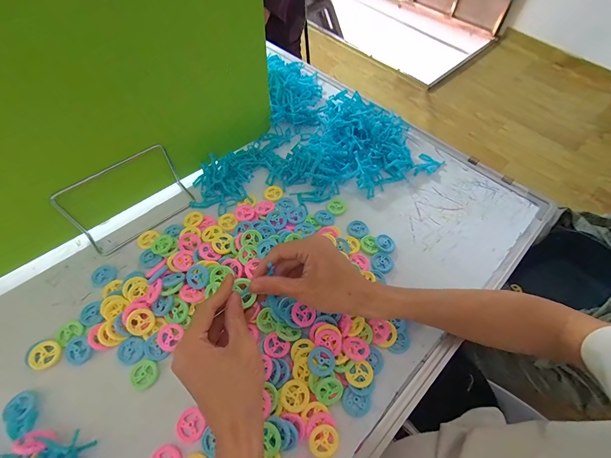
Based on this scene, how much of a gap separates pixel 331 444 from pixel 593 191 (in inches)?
53.95

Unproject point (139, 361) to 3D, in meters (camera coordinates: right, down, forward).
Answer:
(-0.185, 0.149, 0.336)

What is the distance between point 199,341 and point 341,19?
9.164 feet

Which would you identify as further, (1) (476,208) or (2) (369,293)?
(1) (476,208)

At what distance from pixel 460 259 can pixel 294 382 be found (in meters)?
0.27

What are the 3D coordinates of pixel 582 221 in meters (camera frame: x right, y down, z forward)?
(0.679, -0.017, 0.741)

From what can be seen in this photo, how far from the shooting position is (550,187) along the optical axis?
1181mm

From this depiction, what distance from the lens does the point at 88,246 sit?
421 mm

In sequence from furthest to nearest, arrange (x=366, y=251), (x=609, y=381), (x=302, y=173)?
1. (x=302, y=173)
2. (x=366, y=251)
3. (x=609, y=381)

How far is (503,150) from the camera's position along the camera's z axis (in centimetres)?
121.8

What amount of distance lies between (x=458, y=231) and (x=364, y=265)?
16.0cm

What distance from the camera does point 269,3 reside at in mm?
795

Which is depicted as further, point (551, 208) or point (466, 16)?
point (466, 16)

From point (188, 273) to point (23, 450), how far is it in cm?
20.9

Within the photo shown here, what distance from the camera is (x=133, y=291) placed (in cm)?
37.0

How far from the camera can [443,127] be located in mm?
1364

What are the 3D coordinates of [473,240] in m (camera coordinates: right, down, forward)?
(0.245, 0.017, 0.442)

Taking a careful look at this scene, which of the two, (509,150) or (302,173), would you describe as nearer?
(302,173)

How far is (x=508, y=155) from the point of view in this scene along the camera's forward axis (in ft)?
3.97

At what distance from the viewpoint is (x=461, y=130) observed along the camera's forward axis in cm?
134.2

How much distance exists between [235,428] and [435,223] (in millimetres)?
375

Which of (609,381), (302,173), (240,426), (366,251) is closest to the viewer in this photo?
(240,426)

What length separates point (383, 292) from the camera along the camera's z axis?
0.31 metres
